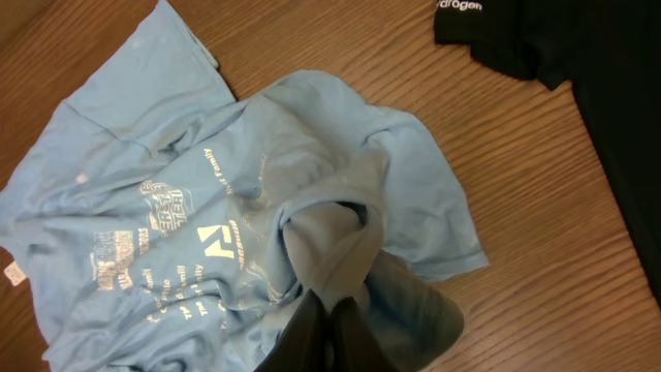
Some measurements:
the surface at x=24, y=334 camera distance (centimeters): 42.3
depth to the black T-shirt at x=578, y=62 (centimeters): 30.8
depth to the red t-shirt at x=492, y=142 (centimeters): not in the image
